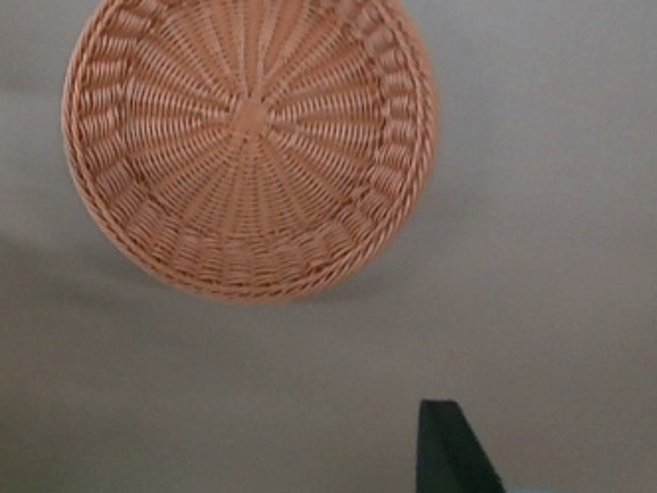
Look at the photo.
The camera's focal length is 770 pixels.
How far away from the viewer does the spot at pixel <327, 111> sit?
0.63 metres
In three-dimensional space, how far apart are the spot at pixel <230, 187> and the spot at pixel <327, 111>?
0.10 metres
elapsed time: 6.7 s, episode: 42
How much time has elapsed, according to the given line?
6.7 s
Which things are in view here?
A wicker basket, a grey surface and a dark gripper part
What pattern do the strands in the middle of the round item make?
They are woven around spokes that radiate out from the centre.
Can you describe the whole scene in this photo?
A round, reddish-brown wicker basket sits empty on a plain grey surface, partly cut off by the top of the photo. A dark, tapered shape, probably part of the gripper, pokes in from the bottom edge. The rest of the surface is bare, with soft shadows.
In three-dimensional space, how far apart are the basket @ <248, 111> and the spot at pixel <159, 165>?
0.09 metres
